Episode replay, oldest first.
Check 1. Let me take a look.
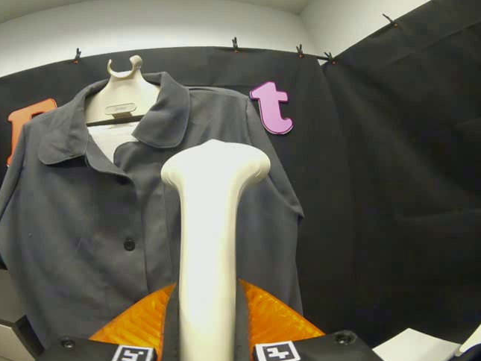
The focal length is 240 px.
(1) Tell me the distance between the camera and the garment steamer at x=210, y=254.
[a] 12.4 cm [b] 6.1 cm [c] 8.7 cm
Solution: a
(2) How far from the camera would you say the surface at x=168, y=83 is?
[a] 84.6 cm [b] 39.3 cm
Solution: b
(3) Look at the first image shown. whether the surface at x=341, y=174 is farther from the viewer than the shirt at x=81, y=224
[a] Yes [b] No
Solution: a
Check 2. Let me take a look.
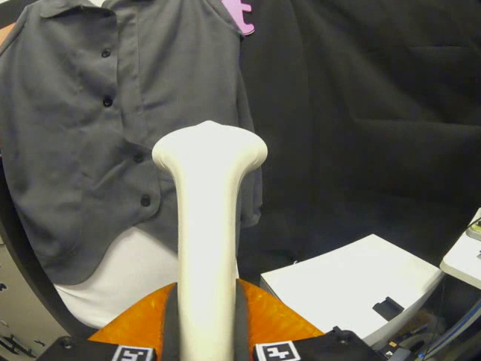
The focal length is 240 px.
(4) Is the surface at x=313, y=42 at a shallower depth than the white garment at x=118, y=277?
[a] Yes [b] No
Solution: b
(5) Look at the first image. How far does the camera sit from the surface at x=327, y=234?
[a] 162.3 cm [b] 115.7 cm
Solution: b
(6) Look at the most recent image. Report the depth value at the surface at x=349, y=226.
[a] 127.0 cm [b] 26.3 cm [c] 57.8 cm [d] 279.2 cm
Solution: a
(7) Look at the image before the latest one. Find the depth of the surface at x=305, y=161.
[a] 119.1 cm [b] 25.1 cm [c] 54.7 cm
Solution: a
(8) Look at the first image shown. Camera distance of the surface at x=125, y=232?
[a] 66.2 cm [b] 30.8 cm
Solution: b
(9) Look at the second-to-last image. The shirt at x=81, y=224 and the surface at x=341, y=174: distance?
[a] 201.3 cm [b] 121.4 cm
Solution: b
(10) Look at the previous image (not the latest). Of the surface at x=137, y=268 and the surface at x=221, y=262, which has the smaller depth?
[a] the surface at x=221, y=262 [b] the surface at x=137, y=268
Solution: a
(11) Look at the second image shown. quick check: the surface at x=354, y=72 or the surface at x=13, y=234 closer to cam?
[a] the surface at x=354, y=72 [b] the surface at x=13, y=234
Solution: b
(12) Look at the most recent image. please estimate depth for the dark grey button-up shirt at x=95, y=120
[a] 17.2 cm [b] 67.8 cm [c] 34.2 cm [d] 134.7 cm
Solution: c
